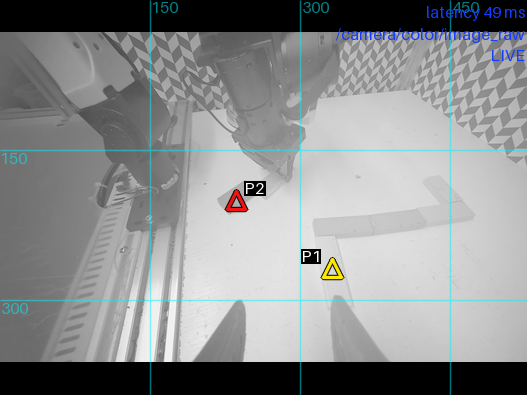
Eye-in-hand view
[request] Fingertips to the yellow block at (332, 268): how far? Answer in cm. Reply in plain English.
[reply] That's about 16.8 centimetres.
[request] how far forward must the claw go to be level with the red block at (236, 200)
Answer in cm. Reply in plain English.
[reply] Approx. 21.7 centimetres.
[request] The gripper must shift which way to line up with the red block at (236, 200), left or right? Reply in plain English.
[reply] Confirmed: left.
